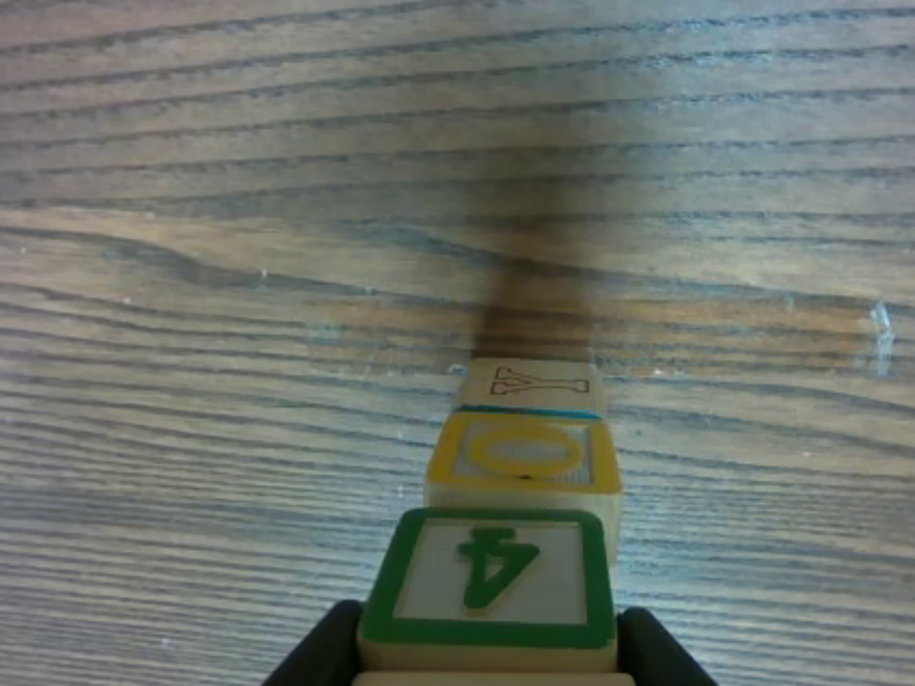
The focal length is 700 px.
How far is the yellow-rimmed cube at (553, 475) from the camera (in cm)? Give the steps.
Real span: about 3.3 cm
Edges: (439, 440), (621, 496)
Apparent span = sqrt((621 - 439)^2 + (496 - 440)^2) = 190 px
Depth = focal length * real span / apparent span = 700 * 3.3 / 190 = 12.2 cm
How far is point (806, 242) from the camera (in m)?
0.147
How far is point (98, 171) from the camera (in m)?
0.153
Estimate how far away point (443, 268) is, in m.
0.155
